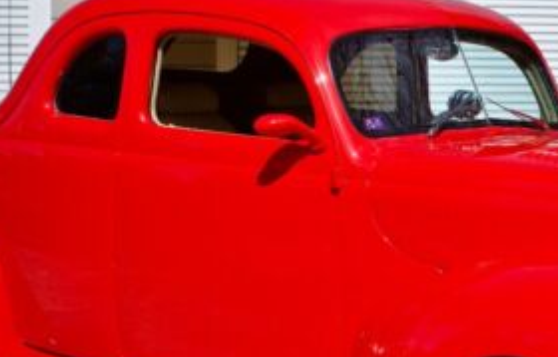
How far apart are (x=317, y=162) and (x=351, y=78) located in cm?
36

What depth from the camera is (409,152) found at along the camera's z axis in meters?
5.04

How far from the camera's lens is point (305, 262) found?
5.07m

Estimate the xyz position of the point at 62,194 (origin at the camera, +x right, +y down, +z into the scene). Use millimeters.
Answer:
(-835, 63, 5805)

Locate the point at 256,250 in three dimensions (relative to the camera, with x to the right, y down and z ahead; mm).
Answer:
(-80, 252, 5188)

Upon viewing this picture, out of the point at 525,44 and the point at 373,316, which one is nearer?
the point at 373,316

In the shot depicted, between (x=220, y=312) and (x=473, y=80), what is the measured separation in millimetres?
1294

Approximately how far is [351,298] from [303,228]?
30cm

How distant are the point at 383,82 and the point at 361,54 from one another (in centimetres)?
13

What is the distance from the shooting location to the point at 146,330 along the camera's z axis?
5.52 metres

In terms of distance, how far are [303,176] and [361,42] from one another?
570mm

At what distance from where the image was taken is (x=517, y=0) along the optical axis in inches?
519

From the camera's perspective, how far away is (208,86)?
5641mm

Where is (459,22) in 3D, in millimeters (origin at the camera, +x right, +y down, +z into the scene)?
(696, -601, 5691)

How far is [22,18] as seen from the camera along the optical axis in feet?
42.7

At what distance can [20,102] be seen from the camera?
6.15 meters

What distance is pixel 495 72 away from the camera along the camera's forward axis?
5726 mm

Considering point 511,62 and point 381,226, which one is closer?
point 381,226

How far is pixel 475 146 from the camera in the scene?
5175 mm

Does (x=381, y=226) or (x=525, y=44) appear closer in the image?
(x=381, y=226)

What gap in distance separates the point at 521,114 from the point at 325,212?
111 cm
